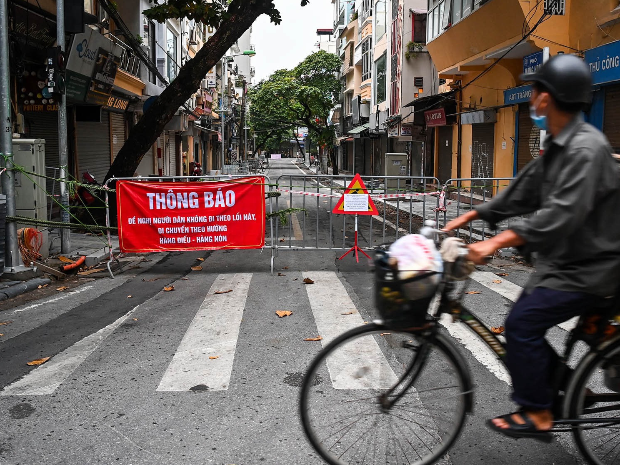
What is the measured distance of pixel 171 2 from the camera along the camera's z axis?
14173 mm

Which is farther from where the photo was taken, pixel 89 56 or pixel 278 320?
pixel 89 56

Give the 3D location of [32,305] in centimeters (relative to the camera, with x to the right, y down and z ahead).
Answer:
(-338, 89, 757)

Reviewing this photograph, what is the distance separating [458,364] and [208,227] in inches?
269

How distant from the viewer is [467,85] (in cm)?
1865

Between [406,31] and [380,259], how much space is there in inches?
1248

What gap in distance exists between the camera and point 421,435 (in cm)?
325

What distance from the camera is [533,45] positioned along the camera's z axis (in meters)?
15.7

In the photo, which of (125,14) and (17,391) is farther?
(125,14)

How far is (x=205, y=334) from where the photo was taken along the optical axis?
5898mm

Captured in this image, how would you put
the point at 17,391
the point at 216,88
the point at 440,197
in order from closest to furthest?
1. the point at 17,391
2. the point at 440,197
3. the point at 216,88

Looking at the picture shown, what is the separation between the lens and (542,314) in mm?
2794

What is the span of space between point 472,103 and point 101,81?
13.1 m

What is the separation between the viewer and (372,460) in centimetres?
320

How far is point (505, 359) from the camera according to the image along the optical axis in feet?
9.77

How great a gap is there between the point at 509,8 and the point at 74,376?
14.5 m

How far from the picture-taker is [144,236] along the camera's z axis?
9.50m

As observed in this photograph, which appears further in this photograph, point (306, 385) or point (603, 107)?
point (603, 107)

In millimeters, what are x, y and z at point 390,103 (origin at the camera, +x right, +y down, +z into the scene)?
(4824, -7709, 36419)

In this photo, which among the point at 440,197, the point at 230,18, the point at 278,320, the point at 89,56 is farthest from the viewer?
the point at 89,56

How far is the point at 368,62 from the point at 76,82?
32.8 meters

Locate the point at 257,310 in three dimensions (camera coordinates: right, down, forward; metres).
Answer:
(-0.58, 0.86, 6.81)

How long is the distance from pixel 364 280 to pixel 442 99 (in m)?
18.0
